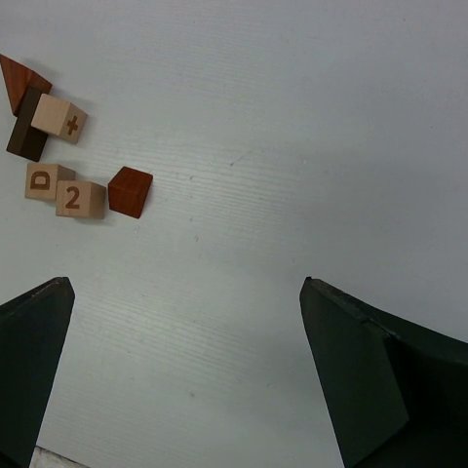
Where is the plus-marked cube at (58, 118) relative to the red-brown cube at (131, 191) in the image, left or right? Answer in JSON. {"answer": "left"}
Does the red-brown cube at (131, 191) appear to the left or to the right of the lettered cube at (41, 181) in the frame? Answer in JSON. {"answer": "right"}
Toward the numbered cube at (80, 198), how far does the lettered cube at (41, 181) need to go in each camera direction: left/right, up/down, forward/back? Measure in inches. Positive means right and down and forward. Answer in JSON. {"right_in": 1.4, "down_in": 0.6, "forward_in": -0.3}
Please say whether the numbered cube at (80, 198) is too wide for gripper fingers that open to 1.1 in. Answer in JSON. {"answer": true}
